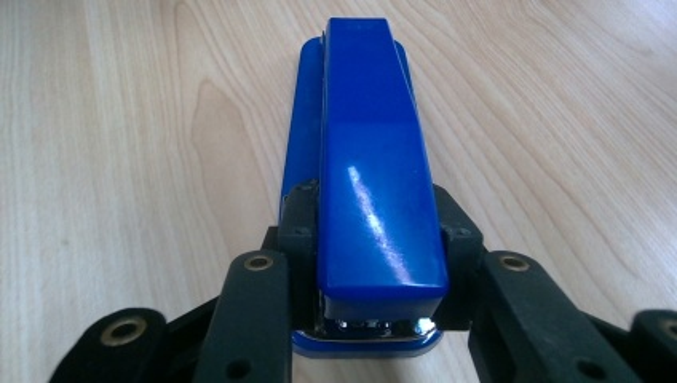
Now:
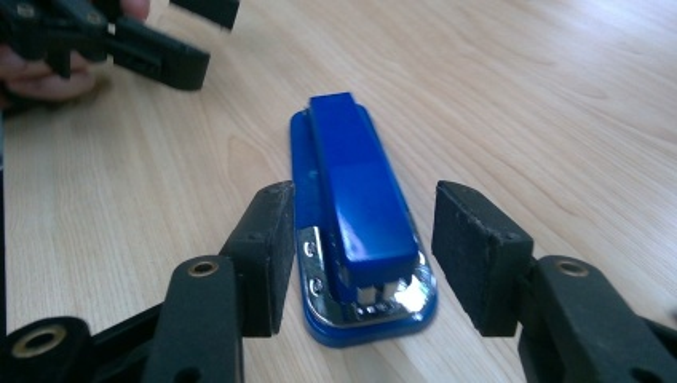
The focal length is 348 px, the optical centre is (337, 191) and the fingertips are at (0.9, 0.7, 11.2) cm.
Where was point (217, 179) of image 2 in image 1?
[175, 138]
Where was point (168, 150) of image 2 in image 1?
[117, 85]
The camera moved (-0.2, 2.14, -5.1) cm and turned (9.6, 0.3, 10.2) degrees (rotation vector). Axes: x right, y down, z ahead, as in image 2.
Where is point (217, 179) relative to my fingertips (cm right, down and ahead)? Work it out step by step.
In image 1: (175, 138)
Lens distortion: small
Without the rotation = (175, 138) rotated by (-9.6, -0.3, -10.2) degrees = (172, 226)
Disparity in y = 226 - 179 = 47 px
Pixels from centre = 226 - 191 = 35 px
Depth = (focal length × move down - pixels from centre × move ahead) / disparity = (348 × 2.14 - 35 × (-5.1)) / 47 = (744.72 - (-178.5)) / 47 = 923.22 / 47 = 19.6 cm
Right of the camera = (x - centre x) × depth / focal length = (217 - 337) × 19.6 / 348 = -6.8 cm
Down from the camera = (y - centre y) × depth / focal length = (179 - 191) × 19.6 / 348 = -0.7 cm
From the fingertips = (right, down, depth) - fingertips = (-6.8, -0.7, 19.6) - (0.9, 0.7, 11.2) = (-7.7, -1.4, 8.4) cm
Would the fingertips close on that exact spot? no
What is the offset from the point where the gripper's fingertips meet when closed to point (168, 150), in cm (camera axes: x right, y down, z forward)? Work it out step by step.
In image 1: (117, 85)
Lens distortion: small
Without the rotation = (117, 85) rotated by (-9.6, -0.3, -10.2) degrees = (110, 185)
Disparity in x = 110 - 168 = -58 px
Pixels from centre = 110 - 337 = -227 px
Depth = (focal length × move right - pixels from centre × move ahead) / disparity = (348 × (-0.2) - (-227) × (-5.1)) / (-58) = (-69.6 - 1157.7) / (-58) = -1227.3 / (-58) = 21.2 cm
Right of the camera = (x - centre x) × depth / focal length = (168 - 337) × 21.2 / 348 = -10.3 cm
Down from the camera = (y - centre y) × depth / focal length = (150 - 191) × 21.2 / 348 = -2.5 cm
From the fingertips = (right, down, depth) - fingertips = (-10.3, -2.5, 21.2) - (0.9, 0.7, 11.2) = (-11.2, -3.2, 10.0) cm
Would the fingertips close on that exact spot? no
